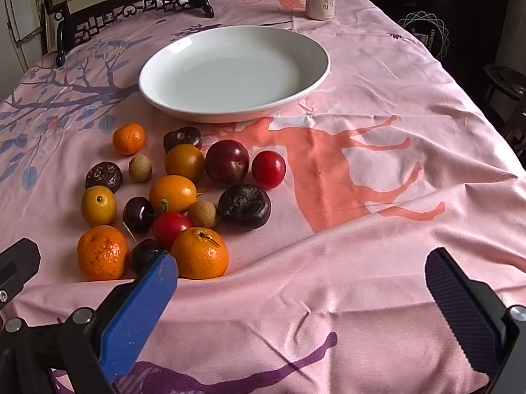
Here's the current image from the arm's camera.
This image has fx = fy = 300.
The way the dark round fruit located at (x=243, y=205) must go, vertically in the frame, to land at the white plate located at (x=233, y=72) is up.
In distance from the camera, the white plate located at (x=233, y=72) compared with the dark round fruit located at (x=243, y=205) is farther.
